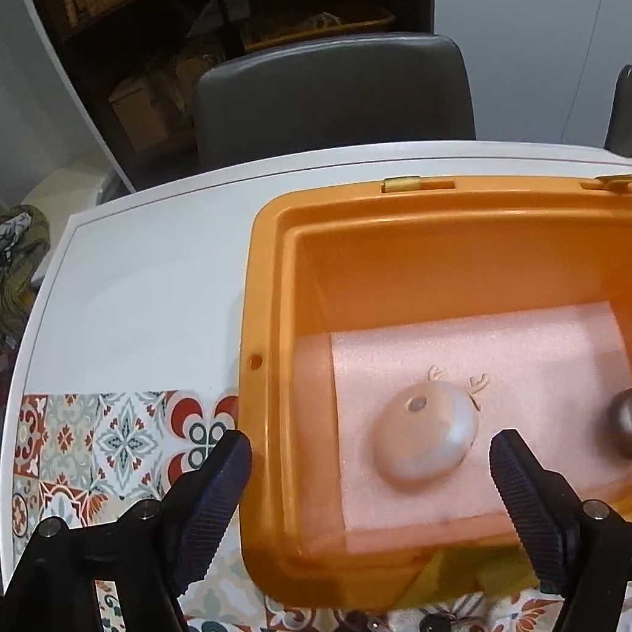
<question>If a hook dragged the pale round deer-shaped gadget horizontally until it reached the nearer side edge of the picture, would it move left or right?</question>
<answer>right</answer>
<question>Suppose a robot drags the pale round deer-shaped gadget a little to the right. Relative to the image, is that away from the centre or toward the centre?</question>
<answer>away from the centre</answer>
